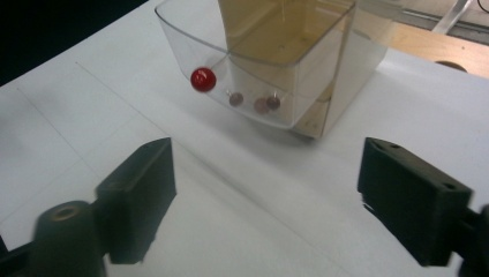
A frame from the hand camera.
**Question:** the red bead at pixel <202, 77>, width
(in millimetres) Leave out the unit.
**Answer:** 16

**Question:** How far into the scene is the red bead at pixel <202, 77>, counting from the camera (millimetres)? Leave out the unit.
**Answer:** 165

